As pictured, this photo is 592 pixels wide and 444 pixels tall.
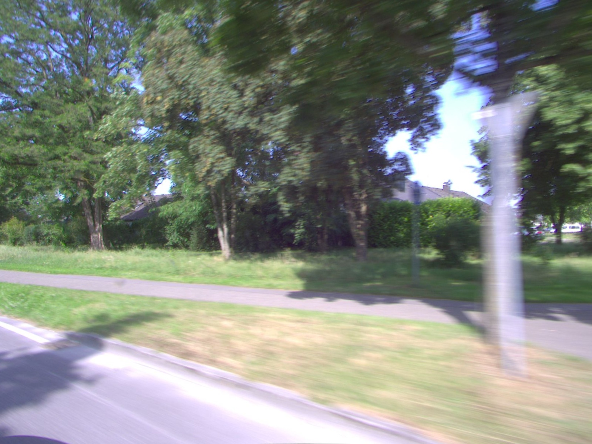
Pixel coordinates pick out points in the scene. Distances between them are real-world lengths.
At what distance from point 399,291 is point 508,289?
15.9 ft

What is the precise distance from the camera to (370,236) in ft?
80.1

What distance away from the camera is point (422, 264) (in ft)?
45.0

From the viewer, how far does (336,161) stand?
855 cm

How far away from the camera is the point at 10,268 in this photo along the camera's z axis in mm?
16172

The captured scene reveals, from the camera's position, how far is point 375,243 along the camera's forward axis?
24233 mm

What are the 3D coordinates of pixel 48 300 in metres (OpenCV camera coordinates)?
(-5.41, 1.66, 8.01)

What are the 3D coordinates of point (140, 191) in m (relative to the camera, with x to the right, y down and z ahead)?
(-6.59, -1.22, 15.57)

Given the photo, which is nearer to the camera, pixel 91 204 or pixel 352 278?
pixel 352 278

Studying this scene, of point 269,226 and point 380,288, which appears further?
point 269,226

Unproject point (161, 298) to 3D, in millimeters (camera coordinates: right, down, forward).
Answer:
(-2939, 1606, 7975)

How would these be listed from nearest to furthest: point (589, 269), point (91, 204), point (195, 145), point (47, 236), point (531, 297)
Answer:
point (531, 297) < point (589, 269) < point (195, 145) < point (91, 204) < point (47, 236)

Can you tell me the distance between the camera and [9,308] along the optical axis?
7379 mm

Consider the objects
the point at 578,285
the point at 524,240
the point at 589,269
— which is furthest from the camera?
the point at 524,240

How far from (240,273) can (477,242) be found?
7813 mm

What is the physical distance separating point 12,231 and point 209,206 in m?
24.0

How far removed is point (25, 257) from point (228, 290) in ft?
50.7

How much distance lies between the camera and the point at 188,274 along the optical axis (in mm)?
12823

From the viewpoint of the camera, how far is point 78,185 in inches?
985

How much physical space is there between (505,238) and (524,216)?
12323mm

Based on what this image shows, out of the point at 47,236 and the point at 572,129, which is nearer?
the point at 572,129

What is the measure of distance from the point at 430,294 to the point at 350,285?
2059 mm

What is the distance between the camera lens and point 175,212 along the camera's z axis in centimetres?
2587
